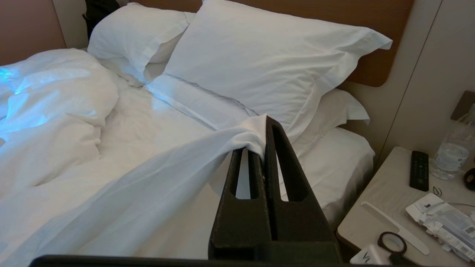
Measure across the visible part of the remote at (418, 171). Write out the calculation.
Actual size ~ 5.3 cm
Opposite edges: (410, 171), (428, 171)
Size in the image = 428 - 410 = 18 px
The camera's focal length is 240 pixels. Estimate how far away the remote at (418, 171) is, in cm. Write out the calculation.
Distance = focal length * actual size / size in the image = 240 * 5.3 / 18 = 70.7 cm
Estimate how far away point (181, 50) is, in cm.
100.3
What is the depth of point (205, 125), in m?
0.89
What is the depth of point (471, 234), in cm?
55.4
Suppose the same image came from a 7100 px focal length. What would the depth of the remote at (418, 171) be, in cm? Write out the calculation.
Distance = focal length * actual size / size in the image = 7100 * 5.3 / 18 = 2090.6 cm
